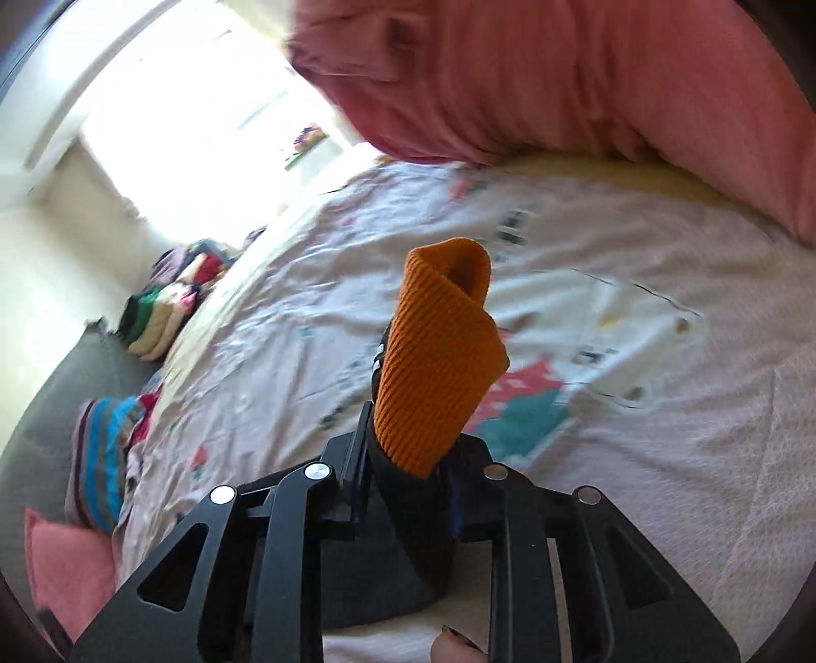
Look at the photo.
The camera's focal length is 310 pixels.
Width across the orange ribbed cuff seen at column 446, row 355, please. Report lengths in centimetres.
The orange ribbed cuff seen at column 446, row 355: about 3.2 centimetres.
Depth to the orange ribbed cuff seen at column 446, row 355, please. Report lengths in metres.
About 0.075 metres from the camera.
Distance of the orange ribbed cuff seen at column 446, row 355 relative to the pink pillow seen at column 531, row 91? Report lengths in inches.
Roughly 11.1 inches.
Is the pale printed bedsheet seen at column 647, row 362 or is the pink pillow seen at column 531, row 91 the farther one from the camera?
The more distant is the pink pillow.
